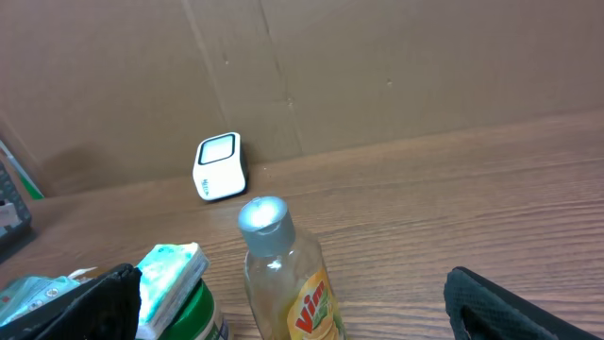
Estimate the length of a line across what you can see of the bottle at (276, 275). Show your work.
Physical size ≈ 5.1 cm
Edges: (246, 285), (323, 262)
Size in the image = √((323 - 246)² + (285 - 262)²) = 80 px
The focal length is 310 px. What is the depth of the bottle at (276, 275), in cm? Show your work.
Depth = focal length × physical size / size in the image = 310 × 5.1 / 80 = 19.8 cm
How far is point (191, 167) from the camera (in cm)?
73.7
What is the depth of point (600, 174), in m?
0.368
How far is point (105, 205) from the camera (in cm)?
70.3
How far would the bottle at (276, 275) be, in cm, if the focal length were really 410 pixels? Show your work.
Depth = focal length × physical size / size in the image = 410 × 5.1 / 80 = 26.1 cm
